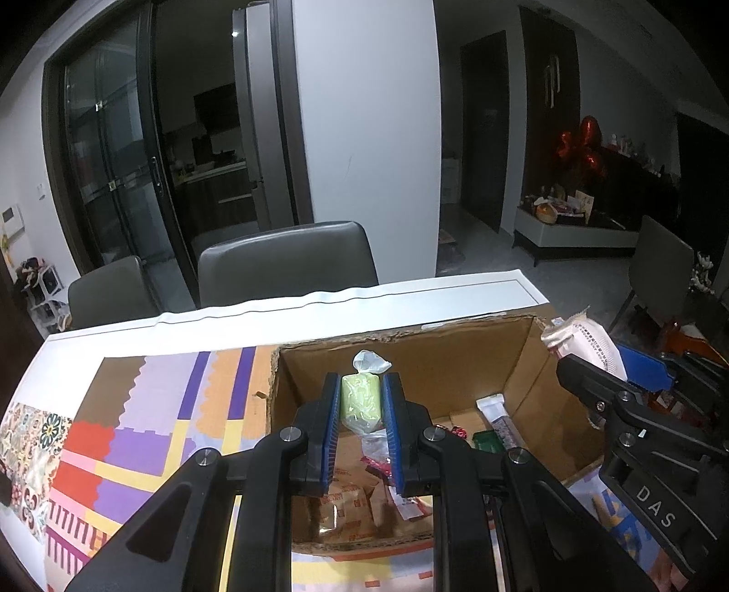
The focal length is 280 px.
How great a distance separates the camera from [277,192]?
1.27 metres

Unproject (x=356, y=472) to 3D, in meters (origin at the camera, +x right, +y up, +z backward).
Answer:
(-0.007, -0.165, -0.226)

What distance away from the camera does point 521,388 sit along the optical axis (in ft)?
0.81

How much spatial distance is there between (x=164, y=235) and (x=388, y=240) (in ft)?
4.02

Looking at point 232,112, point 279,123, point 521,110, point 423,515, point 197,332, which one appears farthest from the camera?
point 232,112

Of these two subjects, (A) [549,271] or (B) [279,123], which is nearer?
(B) [279,123]

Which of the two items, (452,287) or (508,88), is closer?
(452,287)

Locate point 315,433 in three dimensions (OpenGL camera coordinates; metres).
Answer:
(-0.015, -0.041, -0.077)

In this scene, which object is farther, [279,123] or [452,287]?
[279,123]

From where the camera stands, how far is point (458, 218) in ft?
9.59

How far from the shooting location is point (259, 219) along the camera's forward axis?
143.6 cm

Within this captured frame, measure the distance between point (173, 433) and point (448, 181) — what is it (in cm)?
351.7

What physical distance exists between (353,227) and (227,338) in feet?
1.06

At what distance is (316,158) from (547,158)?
6.579ft

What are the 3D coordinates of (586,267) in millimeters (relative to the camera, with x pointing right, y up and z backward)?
(2044, 290, -1989)

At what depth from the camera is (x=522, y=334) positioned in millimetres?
234

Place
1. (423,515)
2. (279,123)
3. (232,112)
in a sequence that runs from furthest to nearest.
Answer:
(232,112)
(279,123)
(423,515)

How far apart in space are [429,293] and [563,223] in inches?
80.78

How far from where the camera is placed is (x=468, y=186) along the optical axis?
3036 mm

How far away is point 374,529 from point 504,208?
2.78 metres

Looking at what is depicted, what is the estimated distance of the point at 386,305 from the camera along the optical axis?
0.50 meters

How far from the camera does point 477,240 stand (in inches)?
95.13

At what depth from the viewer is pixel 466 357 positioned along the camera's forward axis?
23.9 centimetres
